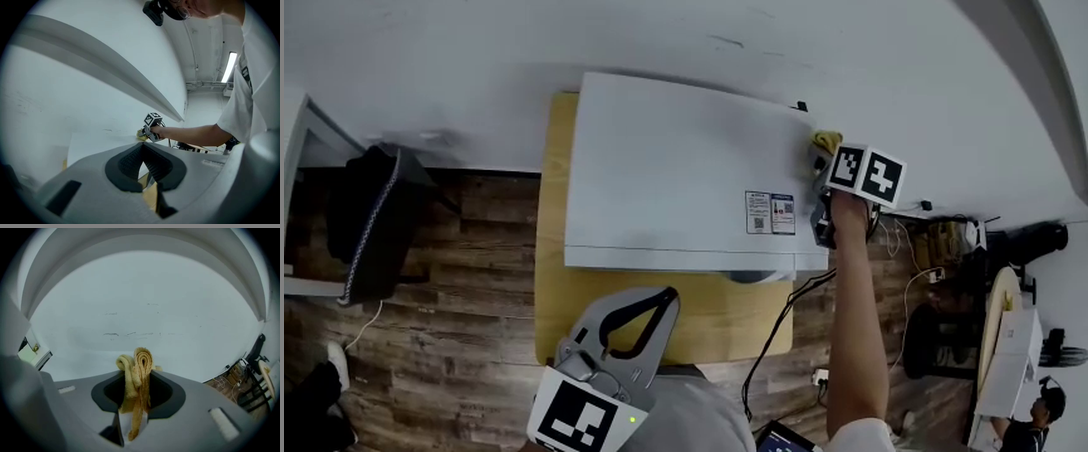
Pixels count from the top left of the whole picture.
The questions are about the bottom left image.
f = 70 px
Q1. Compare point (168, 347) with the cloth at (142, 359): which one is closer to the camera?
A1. the cloth at (142, 359)

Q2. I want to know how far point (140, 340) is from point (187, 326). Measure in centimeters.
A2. approx. 23.9 cm

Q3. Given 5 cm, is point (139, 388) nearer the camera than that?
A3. no

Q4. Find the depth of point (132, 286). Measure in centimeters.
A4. approx. 20.7 cm

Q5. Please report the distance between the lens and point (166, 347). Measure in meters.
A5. approx. 0.332 m

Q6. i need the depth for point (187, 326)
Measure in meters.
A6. approx. 0.271 m

